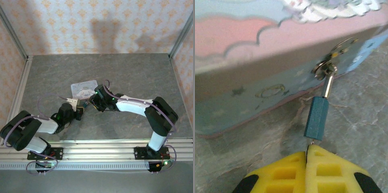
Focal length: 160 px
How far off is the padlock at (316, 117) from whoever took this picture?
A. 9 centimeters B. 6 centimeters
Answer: A
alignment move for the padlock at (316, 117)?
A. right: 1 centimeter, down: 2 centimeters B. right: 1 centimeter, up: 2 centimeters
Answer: B
